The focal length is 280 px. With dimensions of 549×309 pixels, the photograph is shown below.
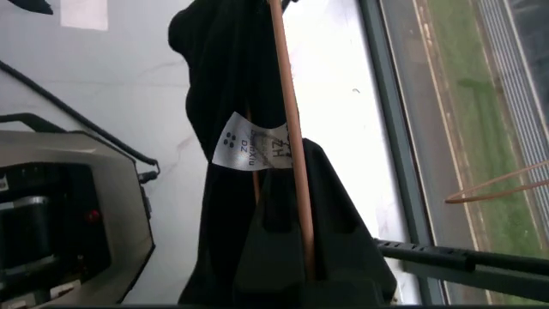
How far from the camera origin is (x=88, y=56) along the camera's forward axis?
0.98 metres

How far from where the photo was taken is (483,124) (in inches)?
42.48

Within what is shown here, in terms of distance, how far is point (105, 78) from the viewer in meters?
0.99

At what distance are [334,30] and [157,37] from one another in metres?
0.85

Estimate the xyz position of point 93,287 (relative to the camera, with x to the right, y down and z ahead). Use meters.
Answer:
(-0.443, 0.328, 0.674)

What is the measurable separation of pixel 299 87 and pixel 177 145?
0.60 m

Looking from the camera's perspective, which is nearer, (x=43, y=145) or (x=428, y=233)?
(x=43, y=145)

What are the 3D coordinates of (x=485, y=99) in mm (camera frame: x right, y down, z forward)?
(817, -213, 1054)

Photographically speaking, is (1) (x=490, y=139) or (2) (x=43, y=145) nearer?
(2) (x=43, y=145)

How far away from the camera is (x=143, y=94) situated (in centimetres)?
102.6

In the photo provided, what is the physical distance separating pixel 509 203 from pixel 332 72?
90.3cm

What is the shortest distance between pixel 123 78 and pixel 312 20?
921 mm

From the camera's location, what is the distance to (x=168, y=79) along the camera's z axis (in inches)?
42.17

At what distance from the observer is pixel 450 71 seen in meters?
1.16

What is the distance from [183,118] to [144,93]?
16.4 cm

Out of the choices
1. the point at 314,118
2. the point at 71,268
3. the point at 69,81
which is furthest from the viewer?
the point at 314,118

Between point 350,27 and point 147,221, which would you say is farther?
point 350,27

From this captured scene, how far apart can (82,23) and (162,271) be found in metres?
0.93

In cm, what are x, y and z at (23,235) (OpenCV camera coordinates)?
(-62.9, 20.4, 68.9)

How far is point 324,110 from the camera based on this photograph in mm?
1303

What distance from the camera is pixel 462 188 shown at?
1192 millimetres

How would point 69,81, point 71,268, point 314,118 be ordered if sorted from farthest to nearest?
point 314,118, point 69,81, point 71,268

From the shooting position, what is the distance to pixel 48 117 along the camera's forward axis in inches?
35.53
